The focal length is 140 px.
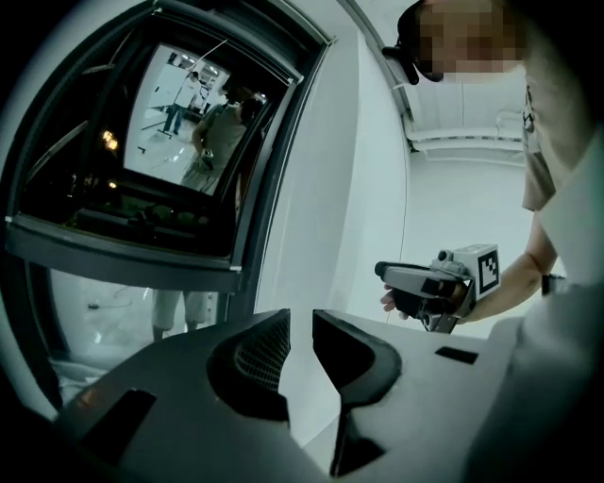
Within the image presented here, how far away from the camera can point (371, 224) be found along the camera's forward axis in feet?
1.111

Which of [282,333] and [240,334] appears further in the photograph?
[282,333]

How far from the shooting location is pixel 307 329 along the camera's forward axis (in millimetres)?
257

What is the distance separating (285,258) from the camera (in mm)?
339

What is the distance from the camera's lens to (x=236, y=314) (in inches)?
16.40

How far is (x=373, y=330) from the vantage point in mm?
67

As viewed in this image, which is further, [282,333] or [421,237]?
[421,237]

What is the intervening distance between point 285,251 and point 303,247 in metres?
0.060

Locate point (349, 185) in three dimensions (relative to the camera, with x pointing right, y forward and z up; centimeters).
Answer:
(8.6, 24.7, 10.3)

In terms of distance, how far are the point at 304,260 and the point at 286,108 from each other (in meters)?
0.541

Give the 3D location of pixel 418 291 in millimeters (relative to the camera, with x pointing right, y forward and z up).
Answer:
(151, 151, -67)

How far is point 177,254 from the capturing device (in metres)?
0.285

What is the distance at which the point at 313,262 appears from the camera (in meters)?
0.276

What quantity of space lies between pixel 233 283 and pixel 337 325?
1.323 ft

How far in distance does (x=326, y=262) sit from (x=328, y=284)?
39 millimetres

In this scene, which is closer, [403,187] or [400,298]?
[400,298]

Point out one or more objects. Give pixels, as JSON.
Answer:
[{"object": "dark-framed window", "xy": [161, 160]}, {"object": "dark horizontal bar", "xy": [124, 253]}]

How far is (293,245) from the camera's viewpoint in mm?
326
